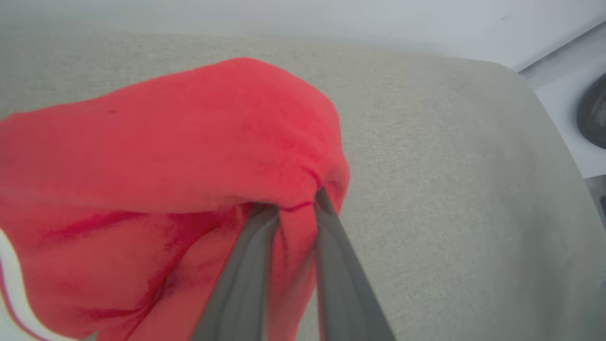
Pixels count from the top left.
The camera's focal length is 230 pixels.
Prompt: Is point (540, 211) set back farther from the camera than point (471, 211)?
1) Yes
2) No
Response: 1

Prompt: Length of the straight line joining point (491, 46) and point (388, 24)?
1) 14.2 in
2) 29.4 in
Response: 1

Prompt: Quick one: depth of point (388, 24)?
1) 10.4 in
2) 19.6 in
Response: 2

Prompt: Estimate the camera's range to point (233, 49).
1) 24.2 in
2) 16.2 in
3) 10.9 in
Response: 3

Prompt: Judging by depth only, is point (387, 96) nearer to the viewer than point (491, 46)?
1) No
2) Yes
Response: 2

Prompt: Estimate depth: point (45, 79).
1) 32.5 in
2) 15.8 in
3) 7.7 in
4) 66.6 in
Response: 3

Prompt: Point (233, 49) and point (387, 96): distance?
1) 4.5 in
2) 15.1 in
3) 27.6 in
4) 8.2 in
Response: 4

